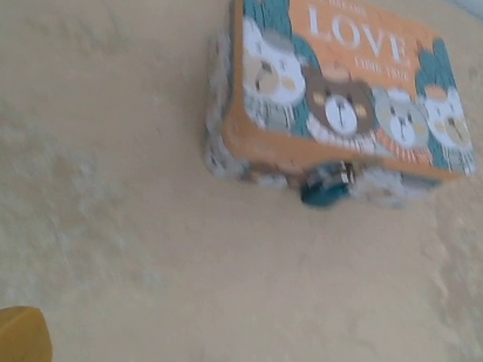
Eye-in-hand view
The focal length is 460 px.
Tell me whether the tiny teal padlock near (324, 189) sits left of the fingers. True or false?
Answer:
false
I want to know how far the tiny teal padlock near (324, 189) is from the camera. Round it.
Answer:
12 inches
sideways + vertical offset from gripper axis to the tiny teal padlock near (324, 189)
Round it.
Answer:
right 1 inch, then down 3 inches
